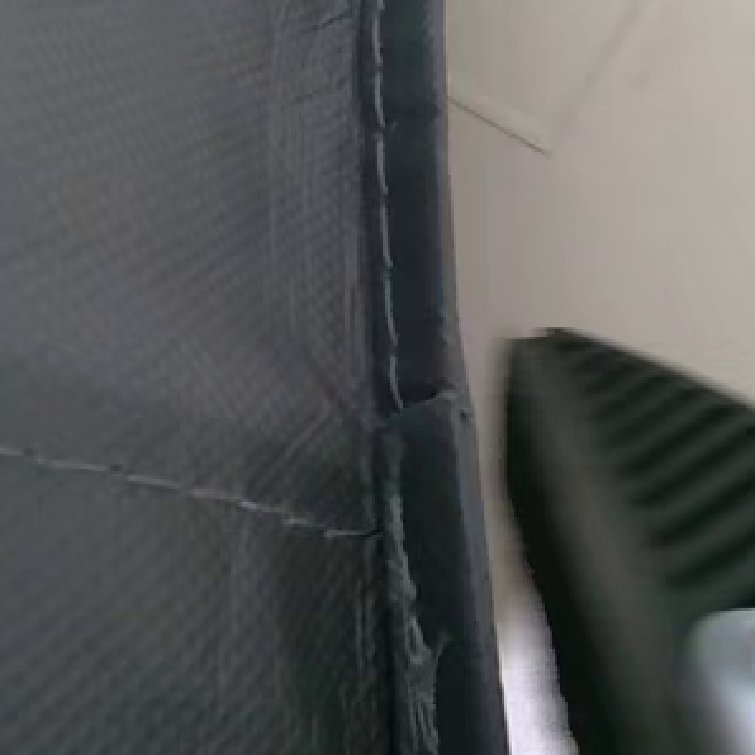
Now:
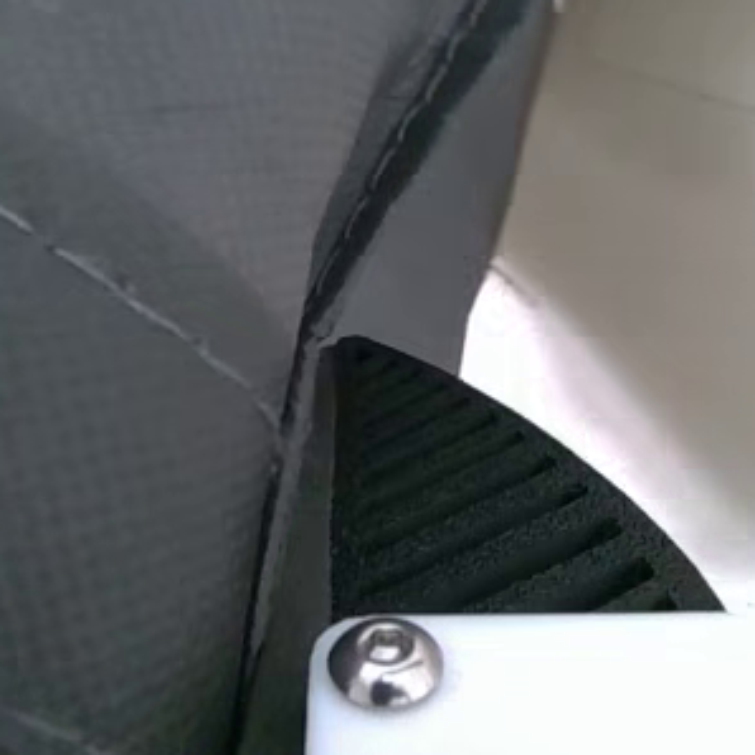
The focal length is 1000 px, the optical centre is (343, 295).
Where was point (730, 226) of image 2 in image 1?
[472, 314]
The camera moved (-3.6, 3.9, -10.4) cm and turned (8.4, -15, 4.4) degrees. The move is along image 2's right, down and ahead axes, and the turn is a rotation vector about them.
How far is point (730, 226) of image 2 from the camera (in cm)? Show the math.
In image 1: (472, 314)
Lens distortion: small
Corrected for the turn = (472, 314) rotated by (-8.4, 15, -4.4) degrees = (765, 448)
Parallax in y = 448 - 226 = 222 px
Pixels from centre = 448 - 295 = 153 px
Depth = (focal length × move down - pixels from centre × move ahead) / parallax = (1000 × 3.9 - 153 × (-10.4)) / 222 = (3900 - (-1591.2)) / 222 = 5491.2 / 222 = 24.7 cm
